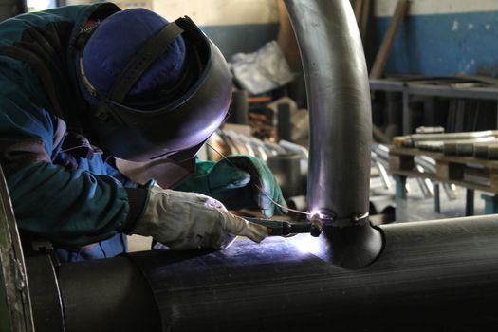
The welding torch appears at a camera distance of 2.2 m.
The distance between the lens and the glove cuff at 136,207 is 2.2 m.
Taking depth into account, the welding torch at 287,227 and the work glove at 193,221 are 0.2 m apart.
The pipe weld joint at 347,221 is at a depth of 2.2 m.
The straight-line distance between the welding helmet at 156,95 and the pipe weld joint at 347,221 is 0.5 m.
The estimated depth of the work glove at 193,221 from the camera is 2.2 m.
